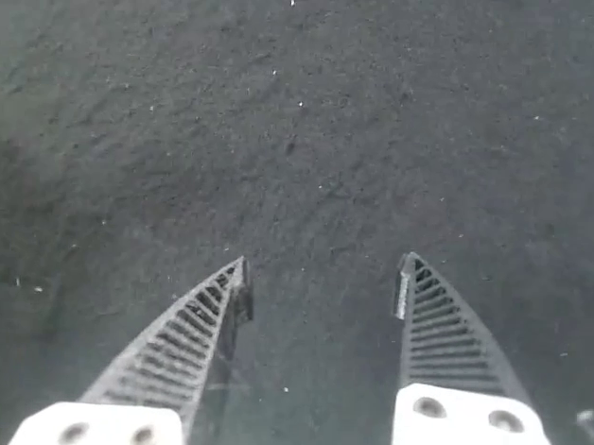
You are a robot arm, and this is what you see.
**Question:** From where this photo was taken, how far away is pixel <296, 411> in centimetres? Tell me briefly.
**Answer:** Looks like 18.1 centimetres.

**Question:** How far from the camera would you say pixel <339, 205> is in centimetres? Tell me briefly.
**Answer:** 20.3 centimetres.

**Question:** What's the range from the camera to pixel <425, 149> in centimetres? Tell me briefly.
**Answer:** 21.1 centimetres or so.

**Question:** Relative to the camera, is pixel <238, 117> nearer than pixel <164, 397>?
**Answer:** no

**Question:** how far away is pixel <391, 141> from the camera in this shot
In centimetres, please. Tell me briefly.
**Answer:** 21.2 centimetres, roughly.

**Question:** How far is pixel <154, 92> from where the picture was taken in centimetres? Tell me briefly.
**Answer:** Roughly 21.5 centimetres.

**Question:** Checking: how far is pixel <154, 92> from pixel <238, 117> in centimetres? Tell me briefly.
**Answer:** Somewhere around 4.5 centimetres.

